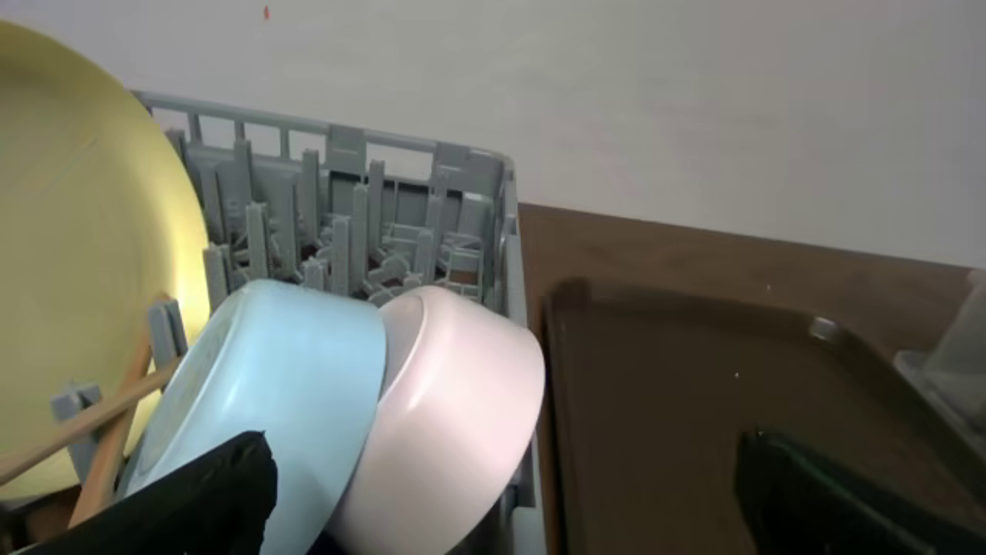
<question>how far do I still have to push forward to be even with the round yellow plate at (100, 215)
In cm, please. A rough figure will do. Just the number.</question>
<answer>17</answer>
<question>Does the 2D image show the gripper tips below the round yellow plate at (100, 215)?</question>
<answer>yes</answer>
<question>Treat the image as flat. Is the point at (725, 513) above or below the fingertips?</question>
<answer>below</answer>
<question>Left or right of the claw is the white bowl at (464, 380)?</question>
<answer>left</answer>
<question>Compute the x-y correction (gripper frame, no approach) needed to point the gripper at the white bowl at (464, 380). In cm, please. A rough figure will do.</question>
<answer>left 1, then down 4</answer>
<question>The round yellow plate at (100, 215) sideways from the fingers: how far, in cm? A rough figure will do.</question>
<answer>left 20</answer>
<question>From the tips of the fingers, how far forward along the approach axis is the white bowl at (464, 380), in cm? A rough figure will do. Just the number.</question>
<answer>7</answer>
